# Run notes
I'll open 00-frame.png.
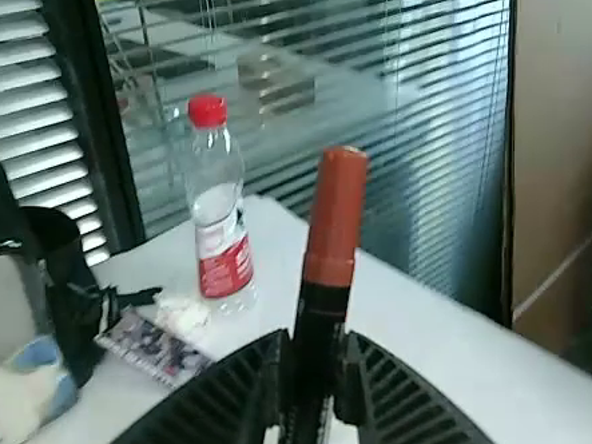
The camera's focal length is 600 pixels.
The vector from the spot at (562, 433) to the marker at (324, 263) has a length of 17 in.
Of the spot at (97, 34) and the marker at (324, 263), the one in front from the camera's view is the marker at (324, 263).
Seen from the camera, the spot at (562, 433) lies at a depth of 18 in.
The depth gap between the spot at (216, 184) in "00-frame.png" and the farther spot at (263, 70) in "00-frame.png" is 11 in.
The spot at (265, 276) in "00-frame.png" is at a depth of 26 in.
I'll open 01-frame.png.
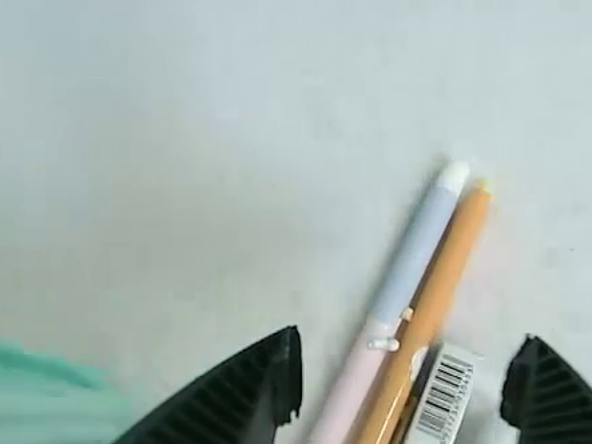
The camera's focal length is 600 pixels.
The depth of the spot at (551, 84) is 10 in.
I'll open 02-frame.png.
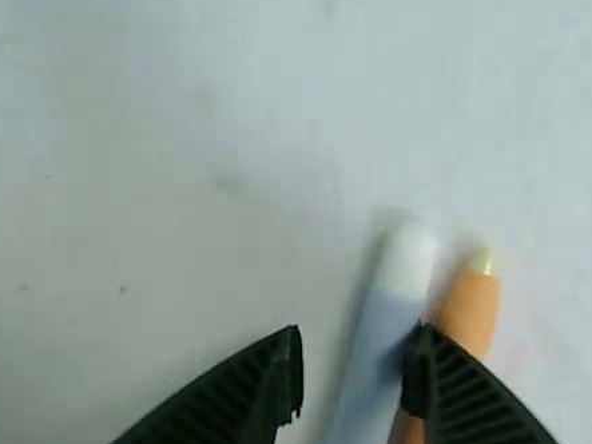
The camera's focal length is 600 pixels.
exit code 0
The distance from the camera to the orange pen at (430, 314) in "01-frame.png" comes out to 9 in.
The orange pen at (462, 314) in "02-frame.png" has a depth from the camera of 5 in.
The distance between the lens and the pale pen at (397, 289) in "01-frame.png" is 9 in.
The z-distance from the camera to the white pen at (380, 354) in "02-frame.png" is 5 in.
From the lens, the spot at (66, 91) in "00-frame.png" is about 26 in away.
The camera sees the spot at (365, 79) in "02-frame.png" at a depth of 5 in.
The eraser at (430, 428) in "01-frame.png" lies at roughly 8 in from the camera.
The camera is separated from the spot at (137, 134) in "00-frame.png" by 29 in.
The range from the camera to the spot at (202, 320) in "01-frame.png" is 10 in.
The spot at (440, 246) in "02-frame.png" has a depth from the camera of 5 in.
